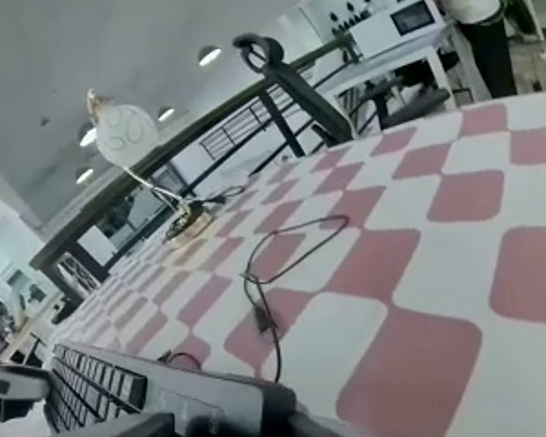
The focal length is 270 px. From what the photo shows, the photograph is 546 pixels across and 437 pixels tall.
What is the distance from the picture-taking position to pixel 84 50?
146.94 inches

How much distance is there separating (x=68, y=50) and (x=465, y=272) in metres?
5.286

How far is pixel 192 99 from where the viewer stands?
8020mm

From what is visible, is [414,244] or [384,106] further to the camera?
[384,106]

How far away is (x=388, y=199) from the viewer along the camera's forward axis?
1.026 ft

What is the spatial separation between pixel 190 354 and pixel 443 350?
0.777 feet

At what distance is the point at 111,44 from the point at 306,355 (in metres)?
5.845

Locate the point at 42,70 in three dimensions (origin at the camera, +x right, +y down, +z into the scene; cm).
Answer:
(-327.8, -243.9, 323.8)

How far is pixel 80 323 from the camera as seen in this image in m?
0.648

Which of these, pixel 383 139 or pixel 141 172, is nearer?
pixel 383 139

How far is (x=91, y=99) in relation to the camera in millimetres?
530

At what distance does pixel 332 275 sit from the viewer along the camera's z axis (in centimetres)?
25.5

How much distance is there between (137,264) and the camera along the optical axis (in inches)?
31.03

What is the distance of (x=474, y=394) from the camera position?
11.1 centimetres

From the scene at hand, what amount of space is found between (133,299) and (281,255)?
0.389 m

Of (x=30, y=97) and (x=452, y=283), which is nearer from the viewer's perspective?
(x=452, y=283)

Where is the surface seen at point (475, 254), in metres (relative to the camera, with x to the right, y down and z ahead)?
(0.152, 0.020, 0.187)

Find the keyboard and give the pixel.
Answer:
(108, 383)
